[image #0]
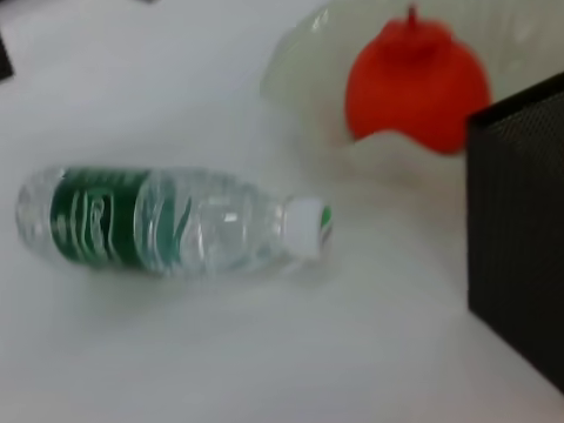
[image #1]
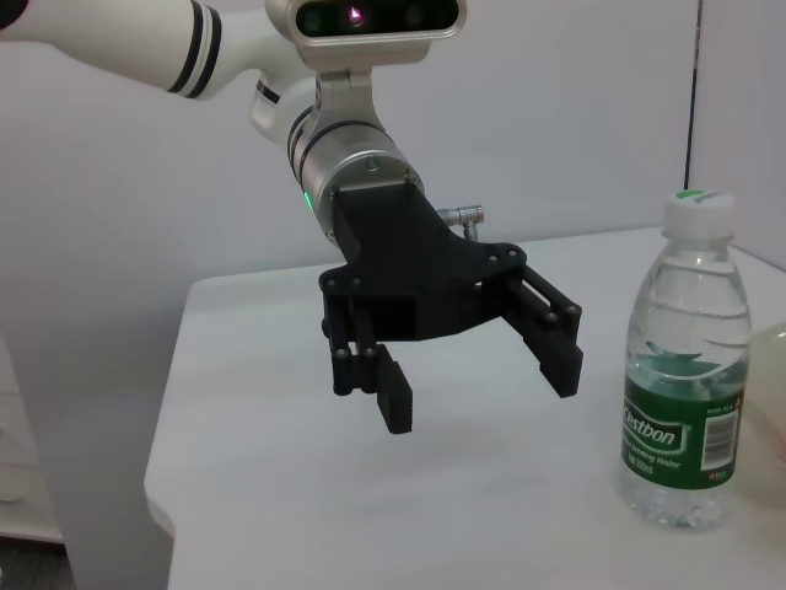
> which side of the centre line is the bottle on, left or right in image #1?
Right
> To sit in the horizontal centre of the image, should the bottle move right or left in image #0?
Right
